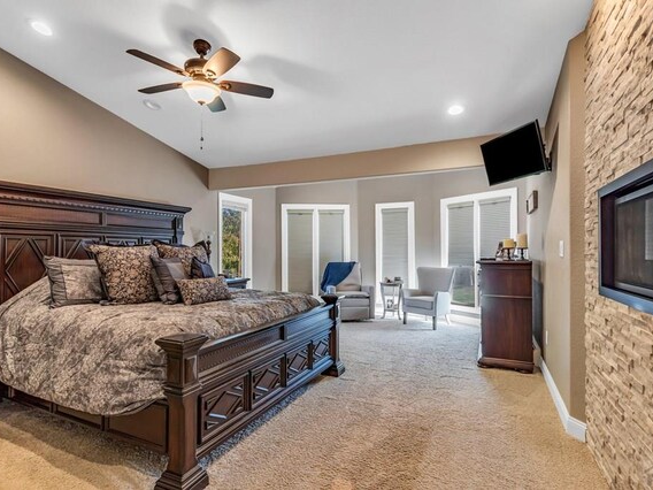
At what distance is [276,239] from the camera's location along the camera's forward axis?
24.1 feet

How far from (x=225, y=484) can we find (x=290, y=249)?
5.58 metres

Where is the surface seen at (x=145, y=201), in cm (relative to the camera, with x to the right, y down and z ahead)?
(-220, -52, 454)

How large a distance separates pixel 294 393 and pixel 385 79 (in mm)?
2855

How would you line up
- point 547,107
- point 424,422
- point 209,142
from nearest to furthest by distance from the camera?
point 424,422 → point 547,107 → point 209,142

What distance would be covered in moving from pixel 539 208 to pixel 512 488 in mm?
3063

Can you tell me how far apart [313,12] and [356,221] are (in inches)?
200

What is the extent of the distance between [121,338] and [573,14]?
11.2 feet

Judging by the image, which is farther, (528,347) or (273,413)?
(528,347)

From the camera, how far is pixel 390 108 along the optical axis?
3839mm

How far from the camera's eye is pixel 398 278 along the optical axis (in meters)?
6.89

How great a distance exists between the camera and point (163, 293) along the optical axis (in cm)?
310

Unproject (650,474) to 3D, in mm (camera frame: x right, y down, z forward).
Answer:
(1345, 954, 1585)

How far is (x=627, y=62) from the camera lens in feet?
6.02

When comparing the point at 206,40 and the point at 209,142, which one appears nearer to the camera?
the point at 206,40

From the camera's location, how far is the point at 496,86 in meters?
3.33

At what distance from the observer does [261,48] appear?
301 centimetres

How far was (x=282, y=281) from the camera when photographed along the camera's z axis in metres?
7.32

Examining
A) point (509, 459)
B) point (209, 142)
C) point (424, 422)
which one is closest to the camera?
point (509, 459)

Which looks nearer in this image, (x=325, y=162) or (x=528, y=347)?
(x=528, y=347)

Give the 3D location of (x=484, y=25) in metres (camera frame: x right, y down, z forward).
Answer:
(1.08, -1.50, 2.59)

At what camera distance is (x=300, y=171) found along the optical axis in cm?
521

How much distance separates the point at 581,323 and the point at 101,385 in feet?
9.96
